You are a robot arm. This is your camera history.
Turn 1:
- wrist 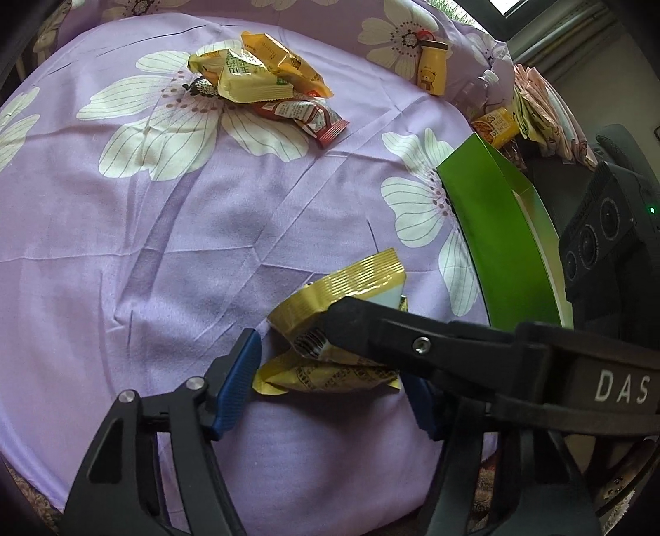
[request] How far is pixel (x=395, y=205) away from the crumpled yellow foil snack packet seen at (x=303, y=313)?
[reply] Approximately 14.6 centimetres.
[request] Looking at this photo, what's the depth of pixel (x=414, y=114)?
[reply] Approximately 31.8 centimetres.
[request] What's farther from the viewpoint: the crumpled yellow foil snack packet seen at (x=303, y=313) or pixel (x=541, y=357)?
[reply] The crumpled yellow foil snack packet seen at (x=303, y=313).
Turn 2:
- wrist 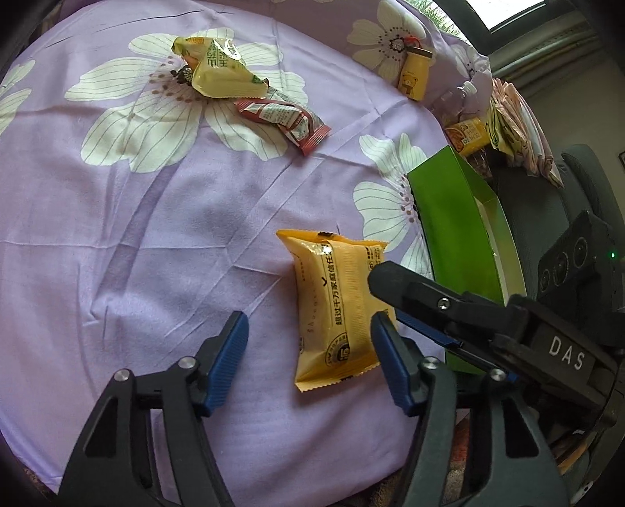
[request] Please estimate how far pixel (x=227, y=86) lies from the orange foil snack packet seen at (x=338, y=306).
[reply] Approximately 17.9 centimetres.
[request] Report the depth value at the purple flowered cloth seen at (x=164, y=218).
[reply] Approximately 11.6 centimetres.
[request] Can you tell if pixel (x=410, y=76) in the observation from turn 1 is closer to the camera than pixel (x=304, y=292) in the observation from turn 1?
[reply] Nope.
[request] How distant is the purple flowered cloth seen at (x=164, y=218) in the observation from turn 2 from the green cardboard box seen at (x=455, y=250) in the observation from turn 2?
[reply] Approximately 25.1 centimetres.
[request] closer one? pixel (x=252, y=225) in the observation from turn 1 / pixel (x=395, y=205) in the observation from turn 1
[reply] Pixel (x=252, y=225) in the observation from turn 1.
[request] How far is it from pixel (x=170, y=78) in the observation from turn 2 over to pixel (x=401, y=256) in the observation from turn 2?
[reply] Approximately 27.2 centimetres.
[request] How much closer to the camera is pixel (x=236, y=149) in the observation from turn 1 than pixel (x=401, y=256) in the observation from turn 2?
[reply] 5.9 centimetres.
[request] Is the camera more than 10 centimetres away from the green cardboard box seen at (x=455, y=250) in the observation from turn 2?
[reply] Yep.
